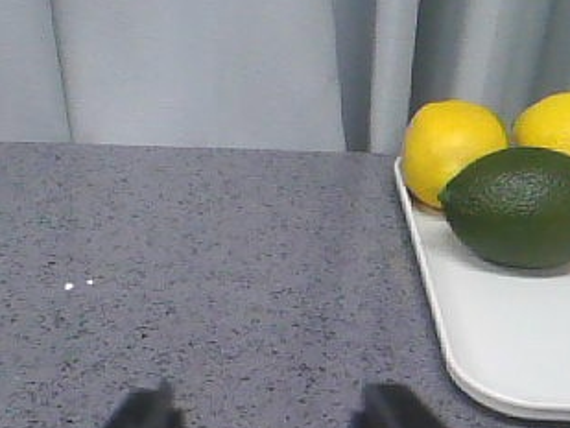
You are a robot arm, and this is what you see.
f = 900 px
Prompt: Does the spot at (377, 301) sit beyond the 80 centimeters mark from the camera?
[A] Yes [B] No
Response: [B]

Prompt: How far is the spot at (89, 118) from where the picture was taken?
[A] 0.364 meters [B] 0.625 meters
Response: [B]

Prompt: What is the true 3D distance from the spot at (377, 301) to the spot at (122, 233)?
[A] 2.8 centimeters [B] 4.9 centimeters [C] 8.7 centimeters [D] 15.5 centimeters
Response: [D]

